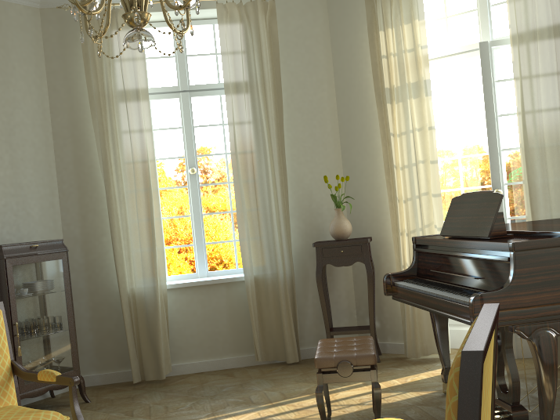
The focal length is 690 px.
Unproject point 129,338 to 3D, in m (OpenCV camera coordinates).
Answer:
(-1.35, 1.16, 6.18)

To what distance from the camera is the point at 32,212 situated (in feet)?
20.0

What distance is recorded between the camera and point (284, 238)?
651 centimetres

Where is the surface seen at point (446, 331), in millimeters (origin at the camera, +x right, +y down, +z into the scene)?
(1207, 881, 5057)

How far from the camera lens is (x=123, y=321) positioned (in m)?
6.41

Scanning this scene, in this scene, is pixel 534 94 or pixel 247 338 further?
pixel 247 338

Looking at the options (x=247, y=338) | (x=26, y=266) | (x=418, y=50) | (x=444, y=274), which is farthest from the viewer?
(x=247, y=338)

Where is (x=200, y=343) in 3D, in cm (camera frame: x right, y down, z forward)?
(-76, 126, 652)

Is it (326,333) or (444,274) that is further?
(326,333)

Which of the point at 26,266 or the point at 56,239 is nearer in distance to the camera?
the point at 26,266

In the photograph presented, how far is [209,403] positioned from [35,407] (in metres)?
1.56

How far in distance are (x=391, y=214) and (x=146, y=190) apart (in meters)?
2.21

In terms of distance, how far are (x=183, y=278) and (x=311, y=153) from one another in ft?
5.74

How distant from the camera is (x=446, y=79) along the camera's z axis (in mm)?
6448

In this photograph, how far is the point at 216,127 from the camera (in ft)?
22.6

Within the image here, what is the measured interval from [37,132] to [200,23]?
1.92m

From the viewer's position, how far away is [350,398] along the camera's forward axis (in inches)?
202

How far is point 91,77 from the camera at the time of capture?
623 centimetres

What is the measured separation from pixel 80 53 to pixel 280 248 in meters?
2.57

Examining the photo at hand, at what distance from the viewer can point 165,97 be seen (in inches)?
268

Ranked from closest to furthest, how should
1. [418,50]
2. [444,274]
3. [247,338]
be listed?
[444,274], [418,50], [247,338]

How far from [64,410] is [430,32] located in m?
4.63

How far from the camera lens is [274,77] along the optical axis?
6535 mm
